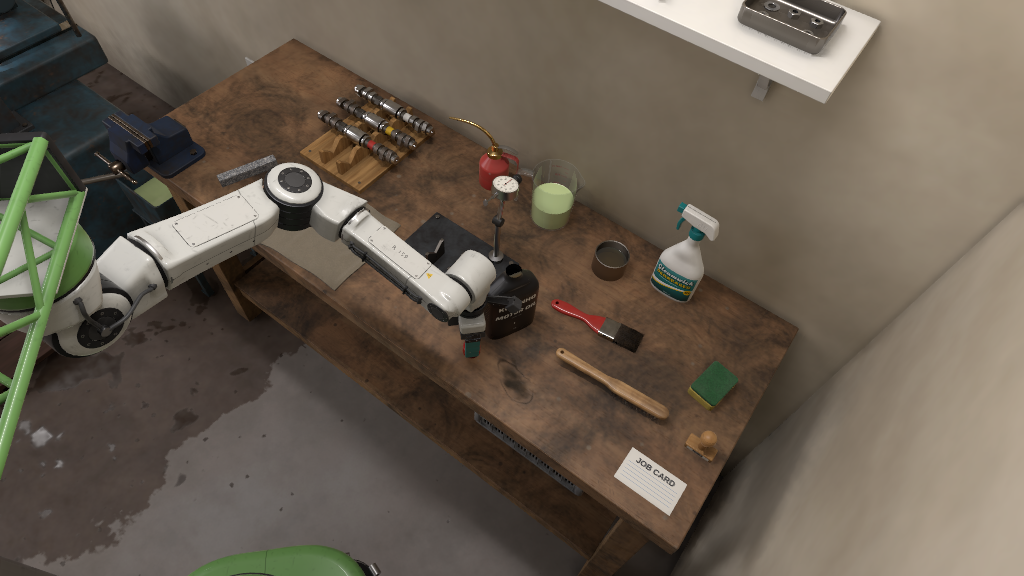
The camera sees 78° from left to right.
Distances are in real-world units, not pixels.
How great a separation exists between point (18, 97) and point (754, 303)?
242.4 cm

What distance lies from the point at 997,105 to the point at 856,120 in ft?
0.643

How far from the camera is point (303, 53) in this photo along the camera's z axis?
194.3 cm

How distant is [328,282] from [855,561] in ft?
3.779

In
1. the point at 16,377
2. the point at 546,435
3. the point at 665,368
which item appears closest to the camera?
the point at 16,377

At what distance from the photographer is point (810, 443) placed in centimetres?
134.5

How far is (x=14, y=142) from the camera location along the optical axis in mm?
726

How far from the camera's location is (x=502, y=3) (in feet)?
4.561

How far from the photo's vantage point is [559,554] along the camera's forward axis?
2005 millimetres

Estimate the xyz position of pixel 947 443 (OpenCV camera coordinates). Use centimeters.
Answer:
(51.5, 18.4, 74.6)

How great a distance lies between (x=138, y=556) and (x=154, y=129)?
50.58 inches

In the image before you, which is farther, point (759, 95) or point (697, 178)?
point (697, 178)

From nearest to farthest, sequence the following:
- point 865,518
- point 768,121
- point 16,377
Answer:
1. point 16,377
2. point 865,518
3. point 768,121

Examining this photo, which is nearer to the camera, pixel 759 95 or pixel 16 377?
pixel 16 377

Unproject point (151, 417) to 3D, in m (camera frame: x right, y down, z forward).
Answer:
(-1.240, 0.446, 2.171)

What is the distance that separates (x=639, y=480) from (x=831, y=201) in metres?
0.662

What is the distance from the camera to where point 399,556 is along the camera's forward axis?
6.468 ft

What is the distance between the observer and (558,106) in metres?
1.493

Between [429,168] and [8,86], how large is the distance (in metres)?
1.528

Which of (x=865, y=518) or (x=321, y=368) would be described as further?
(x=321, y=368)

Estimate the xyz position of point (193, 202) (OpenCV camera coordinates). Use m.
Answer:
(-0.818, -0.220, 1.621)

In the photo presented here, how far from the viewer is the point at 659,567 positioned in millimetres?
2002

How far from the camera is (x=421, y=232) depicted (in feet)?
5.097
